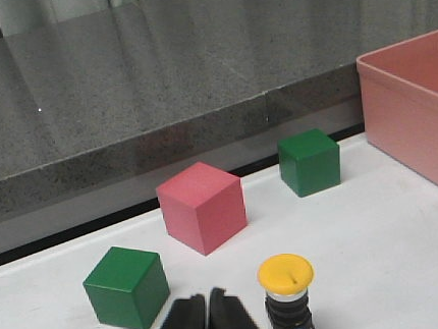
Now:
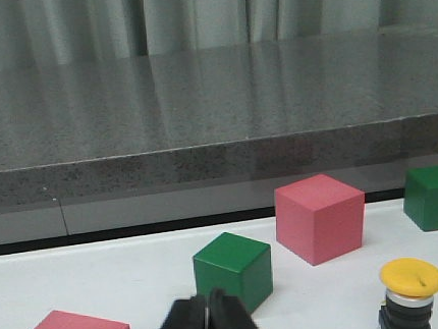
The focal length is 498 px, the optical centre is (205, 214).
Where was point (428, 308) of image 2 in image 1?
[303, 298]
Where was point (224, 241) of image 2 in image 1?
[113, 259]
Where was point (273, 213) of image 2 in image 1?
[161, 204]
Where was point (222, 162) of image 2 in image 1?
[98, 168]
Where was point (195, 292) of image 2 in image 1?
[95, 311]
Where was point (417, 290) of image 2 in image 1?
[290, 288]
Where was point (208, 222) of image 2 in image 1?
[97, 226]
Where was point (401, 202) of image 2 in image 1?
[278, 168]
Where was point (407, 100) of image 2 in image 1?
[268, 68]
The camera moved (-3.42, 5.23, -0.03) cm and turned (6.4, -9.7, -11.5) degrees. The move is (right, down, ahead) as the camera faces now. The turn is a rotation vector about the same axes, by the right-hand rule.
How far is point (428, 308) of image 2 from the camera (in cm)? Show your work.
Same point in image 1: (303, 298)
Lens distortion: small
Without the rotation = (303, 298) rotated by (-6.4, 9.7, 11.5) degrees = (372, 390)
Shift in y = 390 − 308 = 82 px
Pixels from centre = 390 − 214 = 176 px
Depth = (focal length × move down − pixels from centre × move ahead) ÷ shift = (498 × 5.23 − 176 × (-0.03)) ÷ 82 = (2604.54 − (-5.28)) ÷ 82 = 2609.82 ÷ 82 = 31.8 cm
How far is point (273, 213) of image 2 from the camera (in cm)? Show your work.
Same point in image 1: (161, 204)
Lens distortion: small
Without the rotation = (161, 204) rotated by (-6.4, 9.7, 11.5) degrees = (242, 259)
Shift in y = 259 − 213 = 46 px
Pixels from centre = 259 − 214 = 45 px
Depth = (focal length × move down − pixels from centre × move ahead) ÷ shift = (498 × 5.23 − 45 × (-0.03)) ÷ 46 = (2604.54 − (-1.35)) ÷ 46 = 2605.89 ÷ 46 = 56.6 cm
